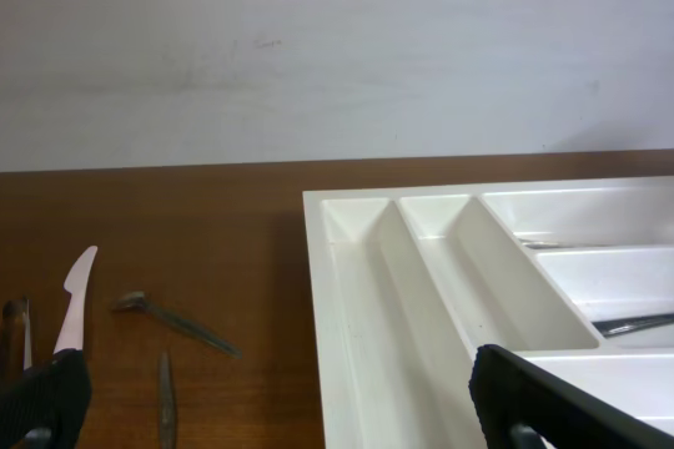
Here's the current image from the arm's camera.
The off-center distance of the knife at (74, 299) from the gripper centerline is 19.0 cm left.
The forward offset of the knife at (74, 299) from the gripper's fingertips along the approach axis is 22.8 cm.
